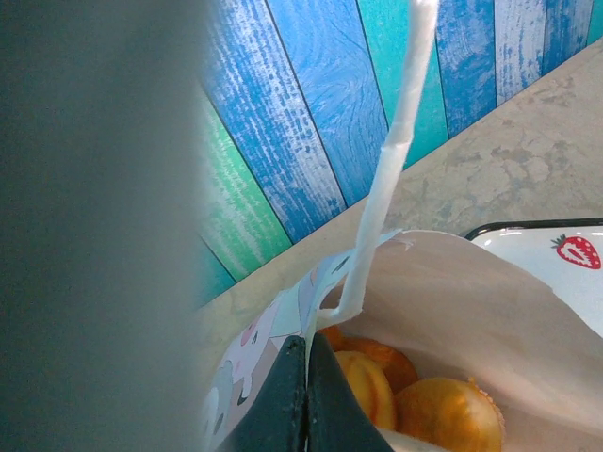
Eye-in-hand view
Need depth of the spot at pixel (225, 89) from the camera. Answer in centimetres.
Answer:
Looks like 38.0 cm.
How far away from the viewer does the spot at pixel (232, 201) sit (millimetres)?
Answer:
The spot at pixel (232, 201) sits about 448 mm away.
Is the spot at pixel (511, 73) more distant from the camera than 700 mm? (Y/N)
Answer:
N.
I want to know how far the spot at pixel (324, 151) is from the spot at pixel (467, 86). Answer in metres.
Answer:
It comes to 0.236 m.
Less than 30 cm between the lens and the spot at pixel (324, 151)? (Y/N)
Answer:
N.
